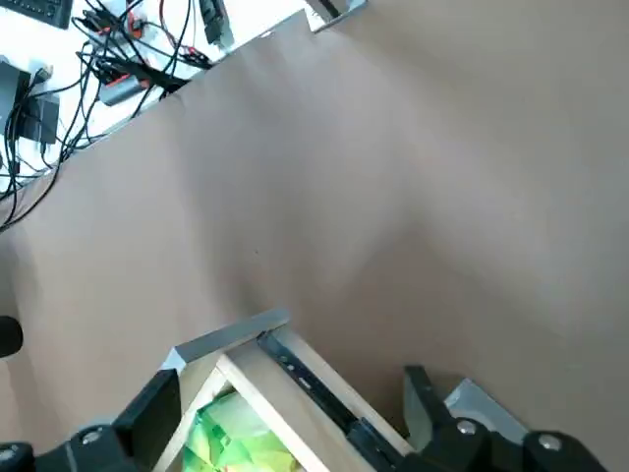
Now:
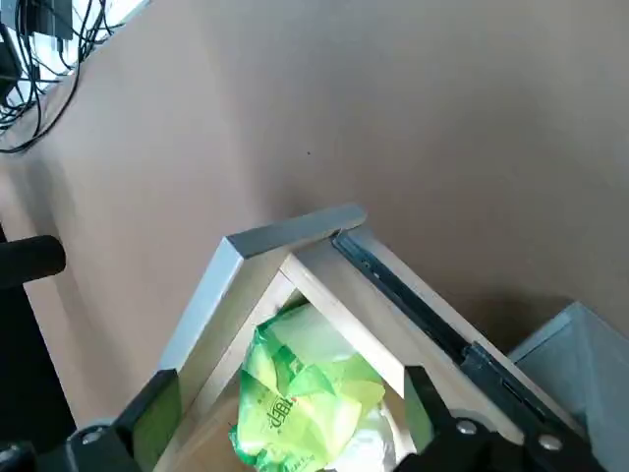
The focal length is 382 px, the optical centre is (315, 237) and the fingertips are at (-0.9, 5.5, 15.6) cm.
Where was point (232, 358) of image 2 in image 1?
[178, 437]
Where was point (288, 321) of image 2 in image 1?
[220, 405]
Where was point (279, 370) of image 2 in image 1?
[212, 445]
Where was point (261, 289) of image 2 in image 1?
[201, 382]
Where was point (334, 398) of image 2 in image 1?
[253, 466]
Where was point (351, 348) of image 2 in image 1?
[266, 426]
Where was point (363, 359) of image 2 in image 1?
[275, 435]
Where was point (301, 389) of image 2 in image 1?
[228, 459]
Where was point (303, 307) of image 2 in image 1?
[233, 394]
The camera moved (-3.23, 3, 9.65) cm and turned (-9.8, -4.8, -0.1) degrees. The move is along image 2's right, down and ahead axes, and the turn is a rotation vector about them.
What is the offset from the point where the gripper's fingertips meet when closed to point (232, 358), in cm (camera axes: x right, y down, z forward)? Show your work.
In image 1: (178, 437)
Lens distortion: small, but the shift is too small to rely on once the turn is undone
Depth by eye: about 26.5 cm
Right of the camera = (x - centre x) * depth / focal length = (232 - 315) * 26.5 / 382 = -5.8 cm
Down from the camera = (y - centre y) * depth / focal length = (358 - 237) * 26.5 / 382 = 8.4 cm
Offset = (right, down, depth) - fingertips = (-5.8, 8.4, 26.5) - (-0.9, 5.5, 15.6) = (-4.9, 2.9, 10.9) cm
Is that point where the fingertips would close? no
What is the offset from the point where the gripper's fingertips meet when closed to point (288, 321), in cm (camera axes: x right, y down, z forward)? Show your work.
In image 1: (220, 405)
Lens distortion: small
With the camera's turn undone = (220, 405) rotated by (9.8, 4.8, 0.1) degrees = (258, 330)
Disparity in x = 258 - 288 = -30 px
Pixels from centre = 258 - 315 = -57 px
Depth = (focal length * move right - pixels from centre * move ahead) / disparity = (382 * (-3.23) - (-57) * 9.65) / (-30) = (-1233.86 - (-550.05)) / (-30) = -683.81 / (-30) = 22.8 cm
Right of the camera = (x - centre x) * depth / focal length = (288 - 315) * 22.8 / 382 = -1.6 cm
Down from the camera = (y - centre y) * depth / focal length = (321 - 237) * 22.8 / 382 = 5.0 cm
Offset = (right, down, depth) - fingertips = (-1.6, 5.0, 22.8) - (-0.9, 5.5, 15.6) = (-0.7, -0.5, 7.2) cm
Is that point where the fingertips would close? no
